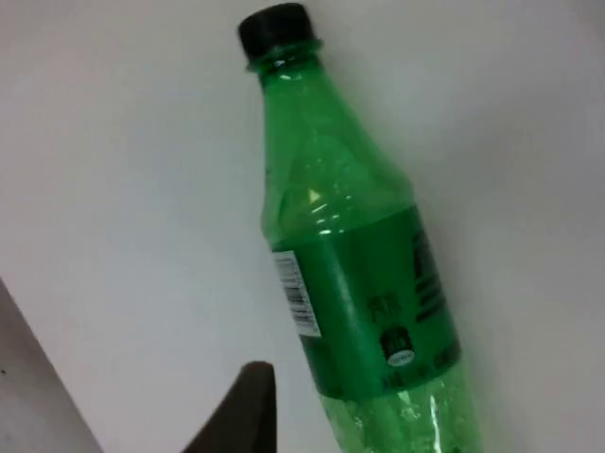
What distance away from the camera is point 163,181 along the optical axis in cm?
24.9

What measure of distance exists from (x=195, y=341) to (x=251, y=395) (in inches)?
6.45

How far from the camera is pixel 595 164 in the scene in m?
0.24

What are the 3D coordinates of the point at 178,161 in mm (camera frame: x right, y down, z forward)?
(-53, -35, 248)

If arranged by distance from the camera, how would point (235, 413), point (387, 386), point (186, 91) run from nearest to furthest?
point (235, 413), point (387, 386), point (186, 91)

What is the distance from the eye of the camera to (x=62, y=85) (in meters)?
0.24

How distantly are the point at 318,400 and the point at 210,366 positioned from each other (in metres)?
0.05

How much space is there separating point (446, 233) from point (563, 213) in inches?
1.96

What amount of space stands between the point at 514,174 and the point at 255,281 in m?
0.12

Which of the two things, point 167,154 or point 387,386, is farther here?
point 167,154

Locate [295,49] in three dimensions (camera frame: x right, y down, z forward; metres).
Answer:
(-0.002, -0.069, 0.206)

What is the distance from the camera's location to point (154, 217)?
0.25 metres

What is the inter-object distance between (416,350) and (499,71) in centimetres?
12.3

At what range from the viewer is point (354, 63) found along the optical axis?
24.2 cm

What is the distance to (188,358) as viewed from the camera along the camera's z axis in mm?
257

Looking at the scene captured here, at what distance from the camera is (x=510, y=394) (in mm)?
257

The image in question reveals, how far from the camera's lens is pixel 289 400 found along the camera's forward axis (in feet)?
0.85

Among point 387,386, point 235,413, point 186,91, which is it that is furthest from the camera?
point 186,91

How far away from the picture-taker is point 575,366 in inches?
10.03

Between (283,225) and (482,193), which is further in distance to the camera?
(482,193)

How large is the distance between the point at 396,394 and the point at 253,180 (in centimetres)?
10.7

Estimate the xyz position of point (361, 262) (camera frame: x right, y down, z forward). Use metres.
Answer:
(0.021, 0.007, 0.200)

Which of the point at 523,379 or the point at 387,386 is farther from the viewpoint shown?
the point at 523,379
